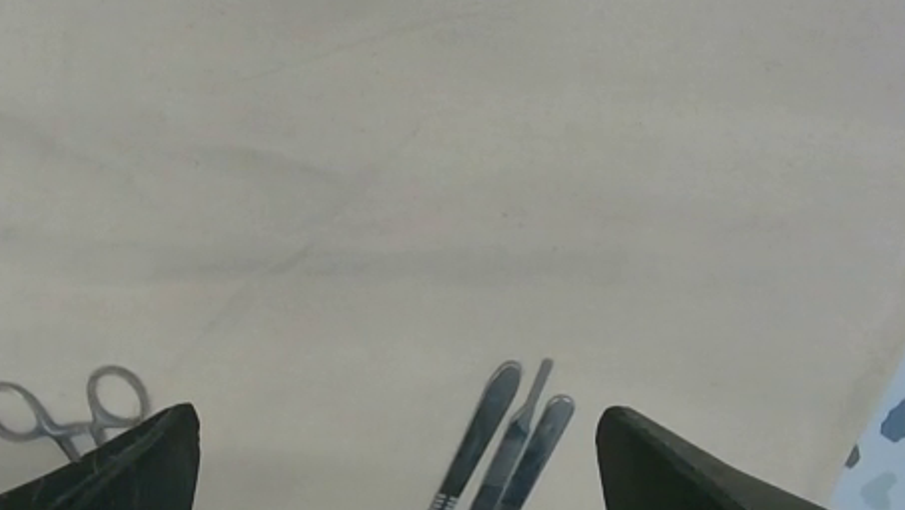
What is the depth gap between the gripper fingertips and the scissors at (100, 423), along the approach direction only?
1. 0.10 m 2. 0.95 m 3. 0.21 m 4. 0.44 m
-> 1
Compute the lateral displacement of the scissors at (100, 423) from the center of the fingertips.
1. right: 0.12 m 2. left: 0.12 m
-> 2
